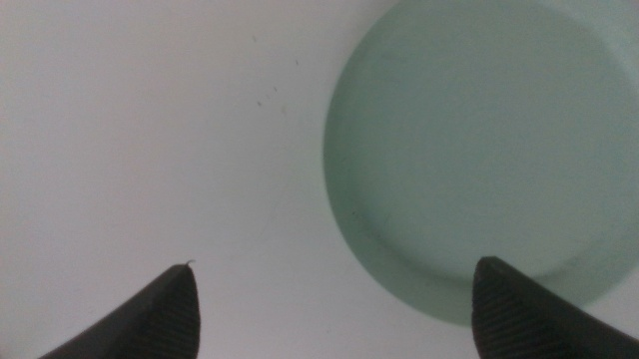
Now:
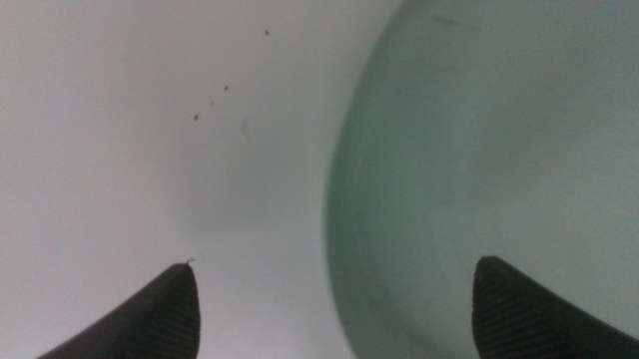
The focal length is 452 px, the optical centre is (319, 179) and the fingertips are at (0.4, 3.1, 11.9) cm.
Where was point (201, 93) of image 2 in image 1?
[262, 91]
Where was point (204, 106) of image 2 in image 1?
[263, 98]
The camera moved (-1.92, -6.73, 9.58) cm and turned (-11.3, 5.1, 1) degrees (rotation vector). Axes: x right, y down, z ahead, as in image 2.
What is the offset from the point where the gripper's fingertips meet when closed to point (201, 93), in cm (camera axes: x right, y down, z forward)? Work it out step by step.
Same point in image 1: (262, 91)
Lens distortion: small
Corrected for the turn = (262, 91) rotated by (11.3, -5.1, -1) degrees = (213, -7)
Parallax in y = -7 - 93 = -100 px
Pixels from centre = -7 - 179 = -186 px
Depth = (focal length × move down - pixels from centre × move ahead) / parallax = (452 × (-6.73) - (-186) × 9.58) / (-100) = (-3041.96 - (-1781.88)) / (-100) = -1260.08 / (-100) = 12.6 cm
Right of the camera = (x - centre x) × depth / focal length = (201 - 319) × 12.6 / 452 = -3.3 cm
Down from the camera = (y - centre y) × depth / focal length = (93 - 179) × 12.6 / 452 = -2.4 cm
Offset = (right, down, depth) - fingertips = (-3.3, -2.4, 12.6) - (0.4, 3.1, 11.9) = (-3.7, -5.5, 0.7) cm
If I closed now, would that point be between the fingertips? no
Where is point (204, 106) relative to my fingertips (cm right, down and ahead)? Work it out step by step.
Same point in image 1: (263, 98)
Lens distortion: small
Corrected for the turn = (263, 98) rotated by (11.3, -5.1, -1) degrees = (215, 1)
Parallax in y = 1 - 106 = -105 px
Pixels from centre = 1 - 179 = -178 px
Depth = (focal length × move down - pixels from centre × move ahead) / parallax = (452 × (-6.73) - (-178) × 9.58) / (-105) = (-3041.96 - (-1705.24)) / (-105) = -1336.72 / (-105) = 12.7 cm
Right of the camera = (x - centre x) × depth / focal length = (204 - 319) × 12.7 / 452 = -3.2 cm
Down from the camera = (y - centre y) × depth / focal length = (106 - 179) × 12.7 / 452 = -2.1 cm
Offset = (right, down, depth) - fingertips = (-3.2, -2.1, 12.7) - (0.4, 3.1, 11.9) = (-3.6, -5.2, 0.8) cm
If I closed now, would that point be between the fingertips? no
